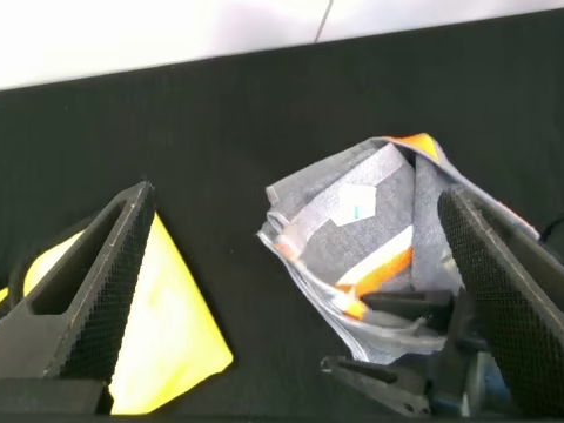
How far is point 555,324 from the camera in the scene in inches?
2.86

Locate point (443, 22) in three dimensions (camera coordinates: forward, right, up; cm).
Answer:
(49.5, 20.7, 24.3)

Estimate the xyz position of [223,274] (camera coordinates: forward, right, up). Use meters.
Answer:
(0.342, -0.053, -0.057)

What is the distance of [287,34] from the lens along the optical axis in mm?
423

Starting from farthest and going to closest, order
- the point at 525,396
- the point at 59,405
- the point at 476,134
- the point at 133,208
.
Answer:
the point at 476,134 → the point at 133,208 → the point at 525,396 → the point at 59,405

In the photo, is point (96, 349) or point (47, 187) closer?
point (96, 349)

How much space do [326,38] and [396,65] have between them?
91 millimetres

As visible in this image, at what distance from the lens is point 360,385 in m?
0.259

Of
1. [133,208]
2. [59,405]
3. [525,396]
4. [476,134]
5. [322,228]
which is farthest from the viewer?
[476,134]

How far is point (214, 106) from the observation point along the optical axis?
394 millimetres

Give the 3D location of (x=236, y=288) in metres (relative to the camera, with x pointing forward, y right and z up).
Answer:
(0.340, -0.041, -0.069)

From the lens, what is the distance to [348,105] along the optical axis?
0.428m

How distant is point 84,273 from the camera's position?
9.1 centimetres

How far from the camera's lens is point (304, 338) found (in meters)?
0.339

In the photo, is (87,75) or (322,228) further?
(87,75)

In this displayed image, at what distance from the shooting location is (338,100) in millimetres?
428

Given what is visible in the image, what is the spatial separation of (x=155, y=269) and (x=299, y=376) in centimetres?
15.3

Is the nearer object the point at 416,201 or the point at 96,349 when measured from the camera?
the point at 96,349

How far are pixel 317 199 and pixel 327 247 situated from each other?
0.137 ft

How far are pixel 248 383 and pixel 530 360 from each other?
0.906ft

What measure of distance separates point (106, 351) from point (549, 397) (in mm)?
93

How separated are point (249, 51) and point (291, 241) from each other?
9.44 inches

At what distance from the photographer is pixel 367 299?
324 millimetres
